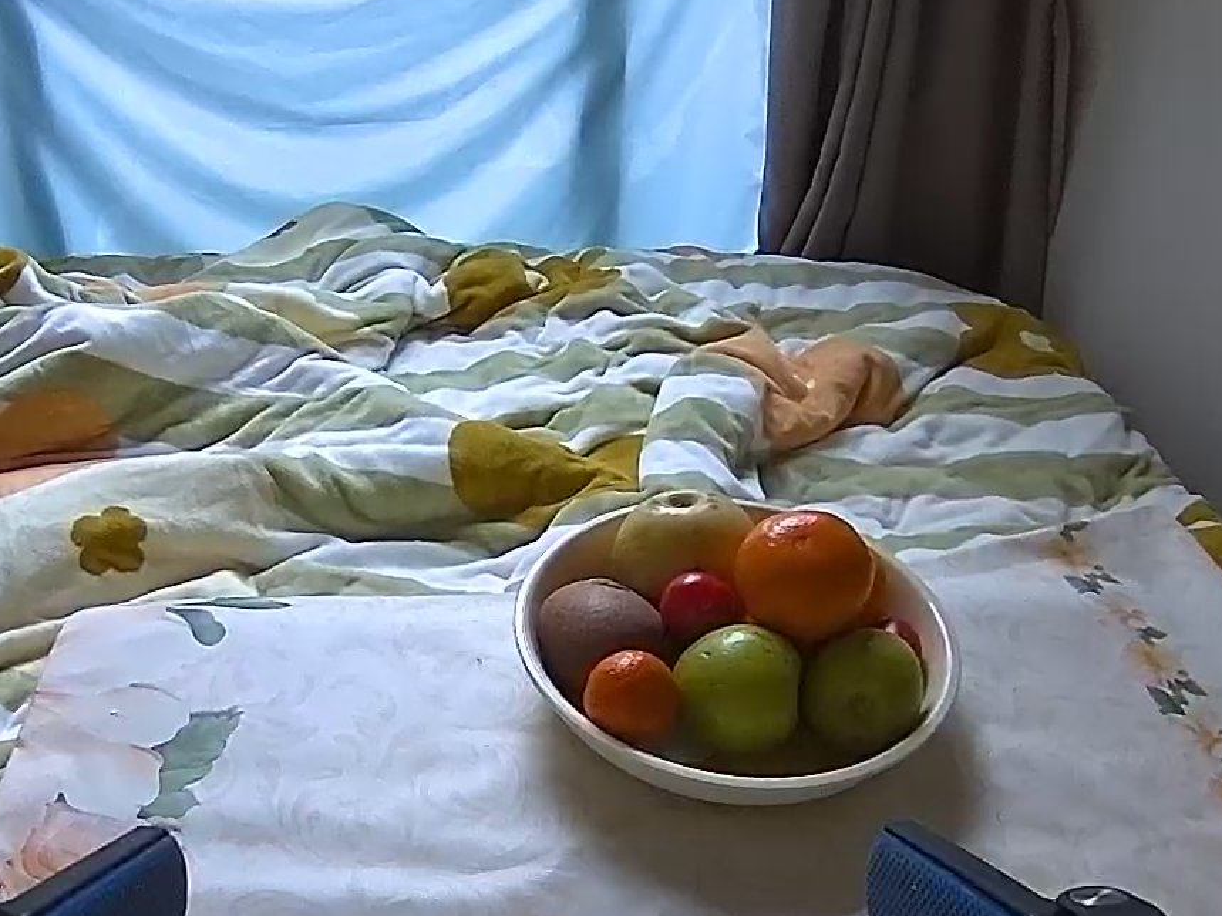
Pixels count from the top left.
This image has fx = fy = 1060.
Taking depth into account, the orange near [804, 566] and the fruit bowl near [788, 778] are 8.9 centimeters apart.
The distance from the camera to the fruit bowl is 38.5 centimeters.
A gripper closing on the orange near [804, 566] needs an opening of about 5.7 centimeters.
